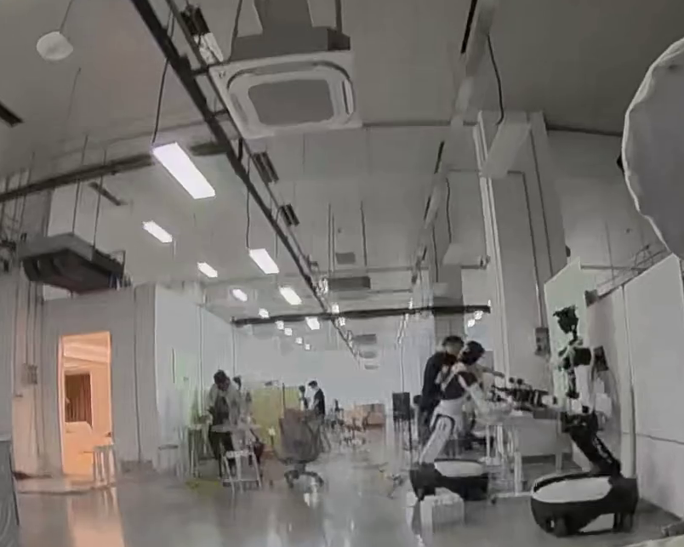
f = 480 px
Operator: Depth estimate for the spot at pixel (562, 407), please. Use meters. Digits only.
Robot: 2.78
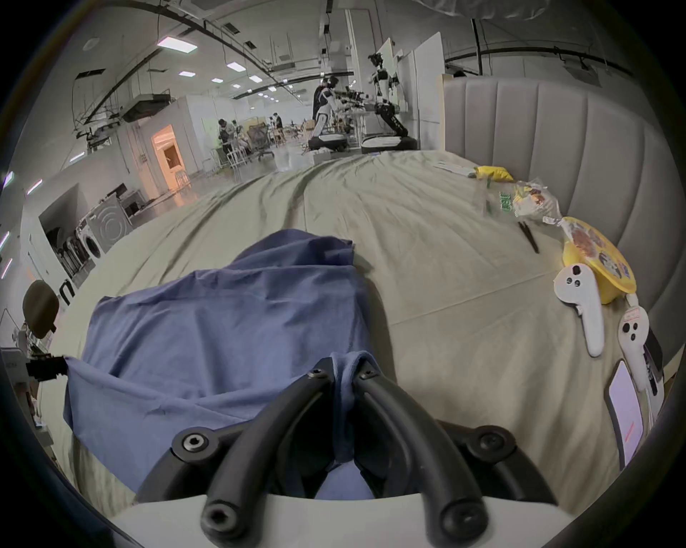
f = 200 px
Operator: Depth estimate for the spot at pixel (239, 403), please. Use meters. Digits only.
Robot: 0.12
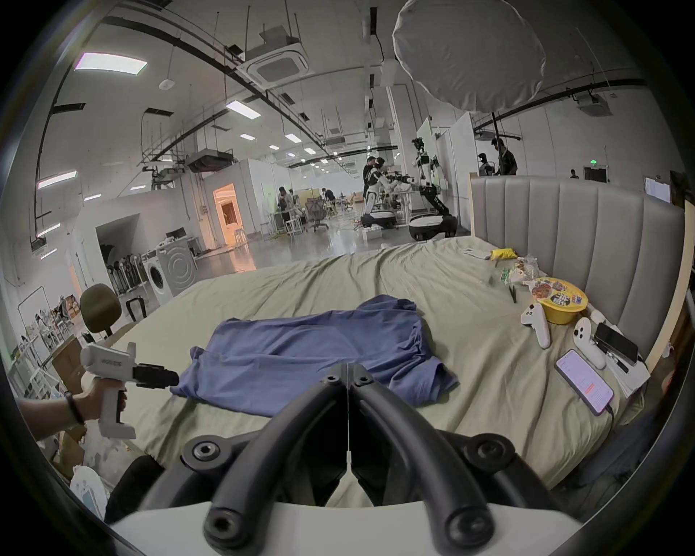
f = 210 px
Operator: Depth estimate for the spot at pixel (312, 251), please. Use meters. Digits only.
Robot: 3.65
